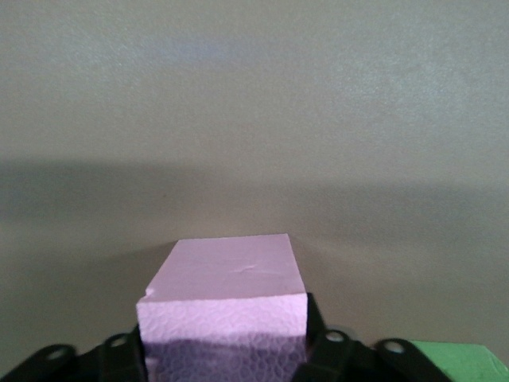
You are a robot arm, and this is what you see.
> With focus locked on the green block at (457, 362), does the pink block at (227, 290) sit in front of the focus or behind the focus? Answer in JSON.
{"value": "in front of the focus"}
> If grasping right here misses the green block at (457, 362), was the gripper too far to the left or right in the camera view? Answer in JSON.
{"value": "left"}
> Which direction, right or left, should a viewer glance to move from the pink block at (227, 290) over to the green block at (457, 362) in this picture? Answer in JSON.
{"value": "right"}
